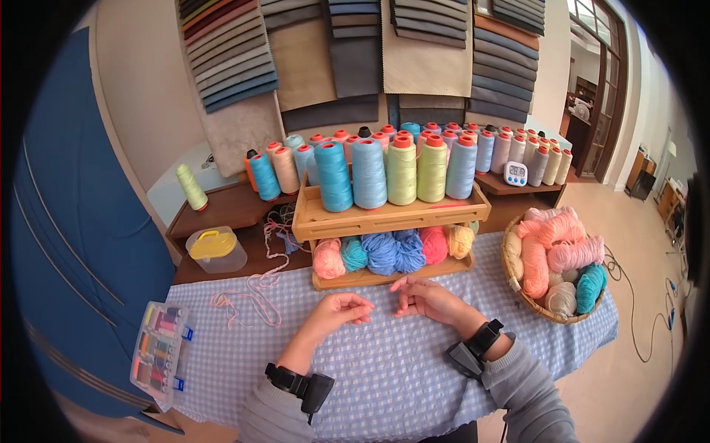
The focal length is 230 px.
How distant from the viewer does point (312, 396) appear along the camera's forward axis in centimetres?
26.3

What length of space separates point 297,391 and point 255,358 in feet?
0.39

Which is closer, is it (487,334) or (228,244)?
(487,334)

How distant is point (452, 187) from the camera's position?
36.1cm

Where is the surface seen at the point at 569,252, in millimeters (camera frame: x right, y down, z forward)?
(413, 44, 290)

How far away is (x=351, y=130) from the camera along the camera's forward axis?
51.2cm

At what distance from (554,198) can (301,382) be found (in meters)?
0.81

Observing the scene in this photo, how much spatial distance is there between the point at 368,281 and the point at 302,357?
0.20 m

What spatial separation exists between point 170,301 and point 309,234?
45.9 centimetres

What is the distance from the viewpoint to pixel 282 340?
0.37 metres

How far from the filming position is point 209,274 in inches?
18.72

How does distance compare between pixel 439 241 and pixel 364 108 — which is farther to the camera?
pixel 364 108

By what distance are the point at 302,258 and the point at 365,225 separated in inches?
8.66

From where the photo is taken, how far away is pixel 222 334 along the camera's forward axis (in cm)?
37.1

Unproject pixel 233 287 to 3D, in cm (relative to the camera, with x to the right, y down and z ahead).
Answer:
(-27.5, 13.1, 44.5)

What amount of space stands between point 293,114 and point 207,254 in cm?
38.7

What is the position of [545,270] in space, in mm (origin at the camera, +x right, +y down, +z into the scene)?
(367, 81, 321)

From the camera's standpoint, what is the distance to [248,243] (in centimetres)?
54.7

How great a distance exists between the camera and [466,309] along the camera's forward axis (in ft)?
1.03

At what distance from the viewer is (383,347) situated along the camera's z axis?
0.35 meters

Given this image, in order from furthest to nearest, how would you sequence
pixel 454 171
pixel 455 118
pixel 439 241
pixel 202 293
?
pixel 455 118 → pixel 202 293 → pixel 439 241 → pixel 454 171

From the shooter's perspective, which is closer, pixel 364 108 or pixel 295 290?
pixel 295 290

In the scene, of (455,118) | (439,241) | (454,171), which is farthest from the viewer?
(455,118)
